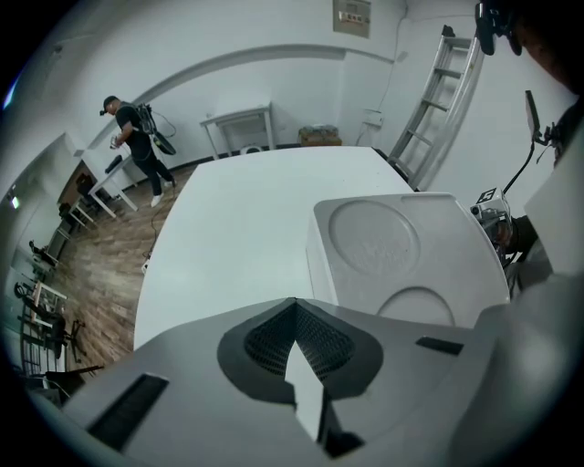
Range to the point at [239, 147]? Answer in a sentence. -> Looking through the camera, the point at [239, 147] is about 1946 millimeters away.
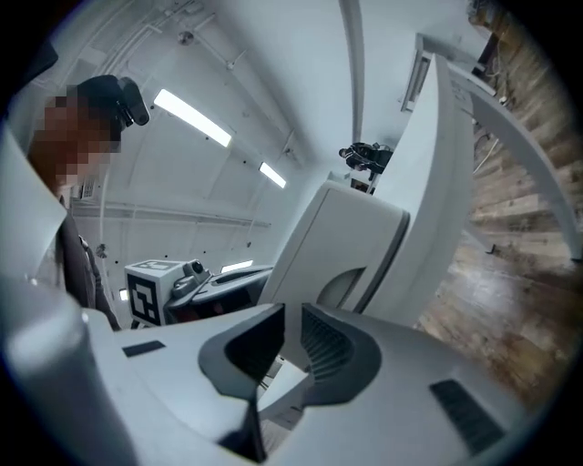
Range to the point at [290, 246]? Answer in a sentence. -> Looking through the camera, the point at [290, 246] is about 129 millimeters away.
